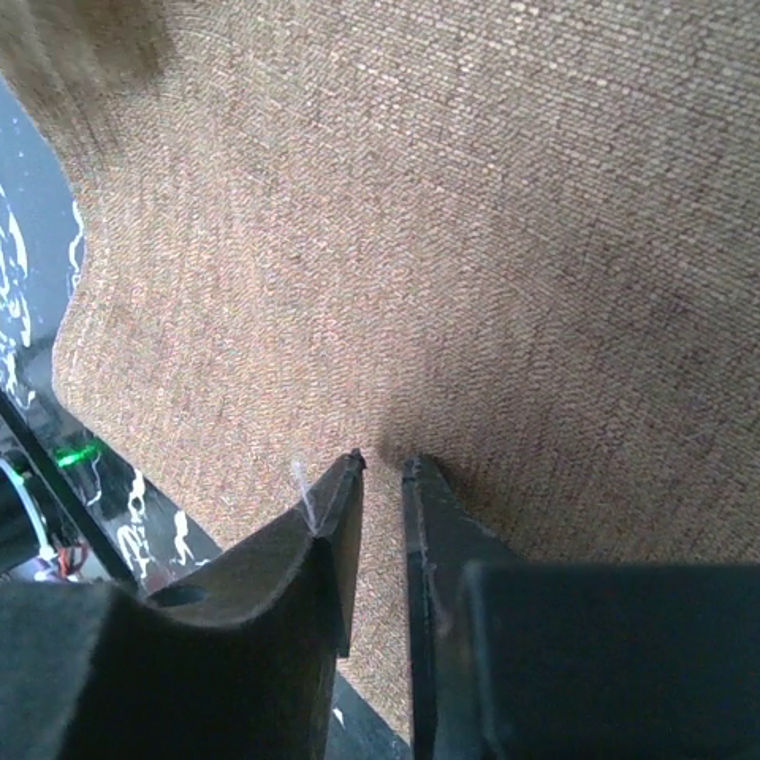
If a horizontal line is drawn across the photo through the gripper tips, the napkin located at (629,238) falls above it.
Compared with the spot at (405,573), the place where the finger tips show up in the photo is higher.
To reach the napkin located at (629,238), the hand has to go right.
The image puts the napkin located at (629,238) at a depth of 4 inches.
